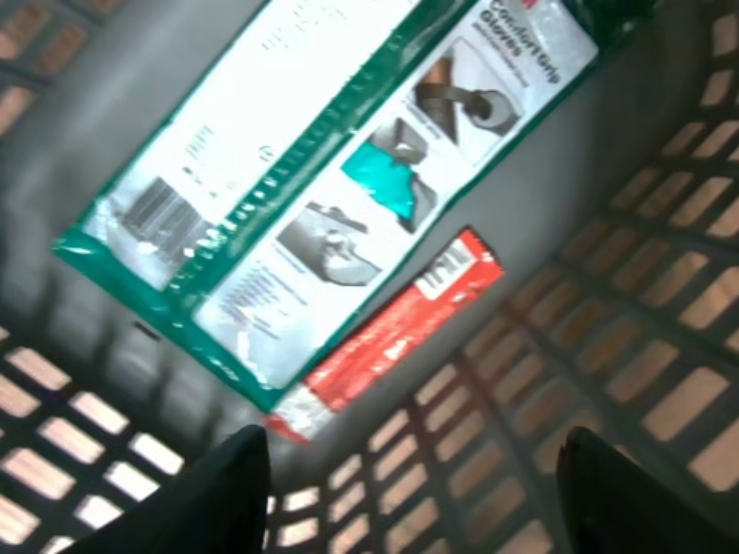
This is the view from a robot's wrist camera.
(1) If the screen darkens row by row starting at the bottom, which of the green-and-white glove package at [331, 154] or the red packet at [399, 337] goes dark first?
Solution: the red packet
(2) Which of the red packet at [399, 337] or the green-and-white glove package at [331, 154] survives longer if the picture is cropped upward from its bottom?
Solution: the green-and-white glove package
